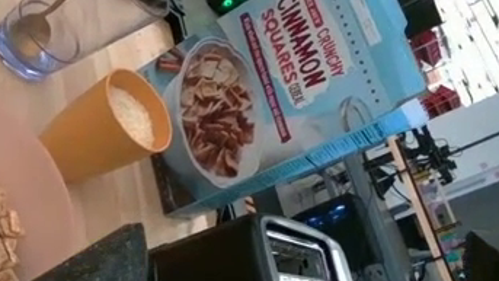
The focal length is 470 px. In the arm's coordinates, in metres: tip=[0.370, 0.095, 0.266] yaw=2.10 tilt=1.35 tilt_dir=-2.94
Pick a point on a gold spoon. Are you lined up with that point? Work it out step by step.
Gold spoon: pixel (29, 31)
Going straight down, the gripper lands: below the picture
Error right in the picture ~ -0.048 m
Error up in the picture ~ 0.314 m
Picture right, in the arm's axes = (cos(yaw), sin(yaw)) = (cos(2.10), sin(2.10)) = (-0.505, 0.863)
Picture up, in the arm's axes = (-sin(yaw), cos(yaw)) = (-0.863, -0.505)
Move = error right * picture right + error up * picture up = -0.048 * (-0.505, 0.863) + 0.314 * (-0.863, -0.505) = (-0.247, -0.200) m
New position = tip + move = (0.370, 0.095) + (-0.247, -0.200) = (0.123, -0.105) m
Length of the move = sqrt((-0.247)**2 + (-0.200)**2) = 0.318 m
Lined up (within 0.02 m)? 0.318 >= 0.02, so no
